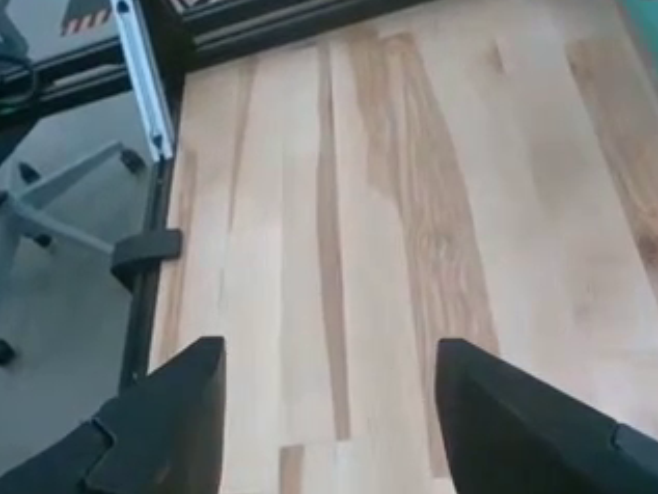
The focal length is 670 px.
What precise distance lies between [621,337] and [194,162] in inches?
13.73

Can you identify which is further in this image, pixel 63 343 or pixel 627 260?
pixel 63 343

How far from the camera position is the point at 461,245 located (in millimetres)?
439

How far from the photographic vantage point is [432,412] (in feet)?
1.255

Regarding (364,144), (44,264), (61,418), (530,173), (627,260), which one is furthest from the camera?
(44,264)

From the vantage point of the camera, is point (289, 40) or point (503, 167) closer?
point (503, 167)

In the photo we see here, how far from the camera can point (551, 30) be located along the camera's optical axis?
0.526m

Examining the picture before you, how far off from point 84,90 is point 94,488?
657mm

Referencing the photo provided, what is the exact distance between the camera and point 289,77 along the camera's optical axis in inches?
23.05

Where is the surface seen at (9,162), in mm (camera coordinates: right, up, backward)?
(-925, 243, -1863)

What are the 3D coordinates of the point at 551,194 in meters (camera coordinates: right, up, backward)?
(0.140, 0.034, -0.443)

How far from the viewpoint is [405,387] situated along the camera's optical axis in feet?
1.298

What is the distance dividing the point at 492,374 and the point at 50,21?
284.3 cm

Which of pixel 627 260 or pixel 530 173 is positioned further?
pixel 530 173

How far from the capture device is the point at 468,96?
20.20 inches

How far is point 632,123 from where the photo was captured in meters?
0.456

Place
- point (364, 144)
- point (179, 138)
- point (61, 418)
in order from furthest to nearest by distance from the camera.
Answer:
point (61, 418)
point (179, 138)
point (364, 144)

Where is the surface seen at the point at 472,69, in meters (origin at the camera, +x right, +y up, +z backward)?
(0.108, 0.136, -0.527)

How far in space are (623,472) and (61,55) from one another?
0.728m

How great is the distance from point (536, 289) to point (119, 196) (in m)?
1.588

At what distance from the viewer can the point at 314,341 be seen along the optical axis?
0.430m

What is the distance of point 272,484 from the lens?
15.09 inches

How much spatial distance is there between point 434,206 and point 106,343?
1.266 metres
